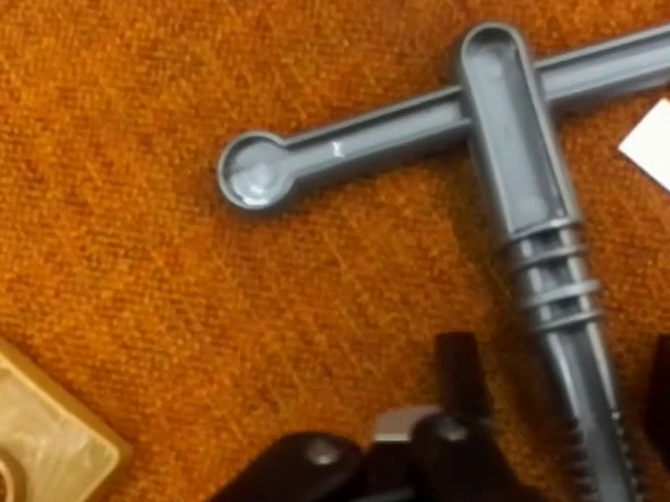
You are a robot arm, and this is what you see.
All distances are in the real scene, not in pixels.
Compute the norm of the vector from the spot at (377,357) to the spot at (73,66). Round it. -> ~9 cm
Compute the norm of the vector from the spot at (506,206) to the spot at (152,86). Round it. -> ~8 cm
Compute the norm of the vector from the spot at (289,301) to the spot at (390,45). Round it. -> ~5 cm
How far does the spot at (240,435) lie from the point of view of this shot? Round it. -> ~17 cm
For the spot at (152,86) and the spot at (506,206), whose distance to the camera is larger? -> the spot at (152,86)
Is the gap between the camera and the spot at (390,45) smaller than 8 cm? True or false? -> false
